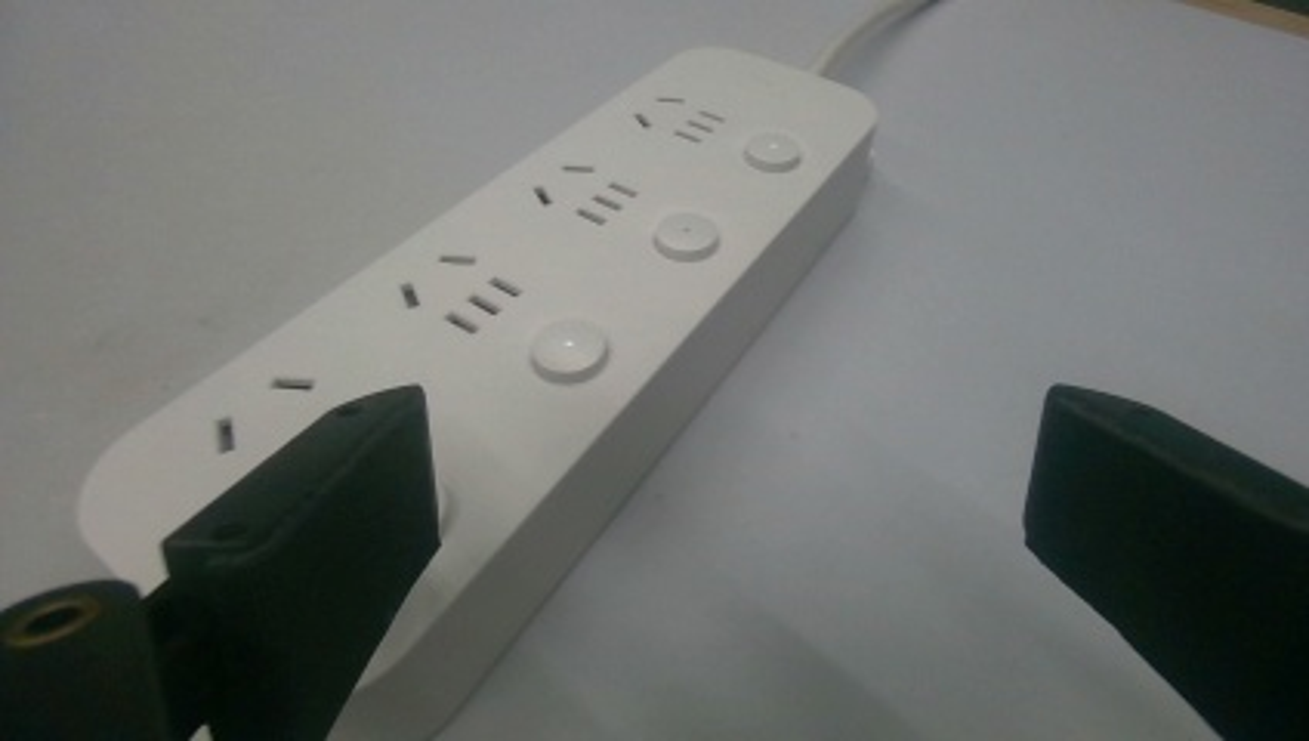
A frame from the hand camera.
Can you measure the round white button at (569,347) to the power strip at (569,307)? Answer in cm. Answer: 1.3
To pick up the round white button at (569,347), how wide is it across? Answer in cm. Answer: 1.4
